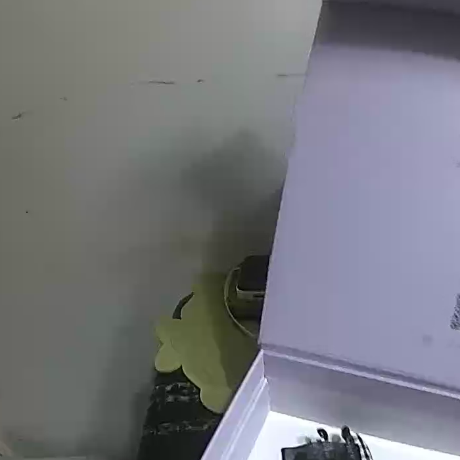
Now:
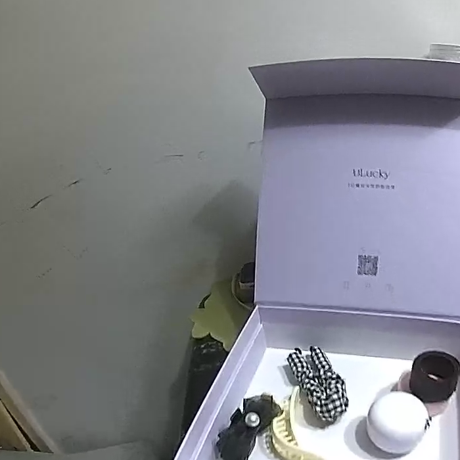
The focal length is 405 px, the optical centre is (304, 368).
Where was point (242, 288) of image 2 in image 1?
[241, 298]
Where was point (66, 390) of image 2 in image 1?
[9, 386]
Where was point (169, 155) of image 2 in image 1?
[154, 82]
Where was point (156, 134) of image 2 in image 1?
[137, 49]
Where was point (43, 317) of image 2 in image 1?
out of view
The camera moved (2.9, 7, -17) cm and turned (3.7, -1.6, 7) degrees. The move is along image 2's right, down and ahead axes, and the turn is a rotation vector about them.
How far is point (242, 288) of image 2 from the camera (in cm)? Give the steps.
Same point in image 1: (241, 298)
Lens distortion: small
With the camera's turn undone = (241, 298) rotated by (-3.7, 1.6, -7) degrees = (247, 332)
Disparity in y = 332 - 288 = 44 px
Pixels from centre = 332 - 368 = -36 px
Depth = (focal length · move down - pixels from centre · move ahead) / disparity = (405 · 7 - (-36) · (-17)) / 44 = (2835 - 612) / 44 = 2223 / 44 = 50.5 cm
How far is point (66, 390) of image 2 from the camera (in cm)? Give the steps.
Same point in image 1: (9, 386)
Lens distortion: too large to triangulate
Estimated depth ≈ 66.1 cm
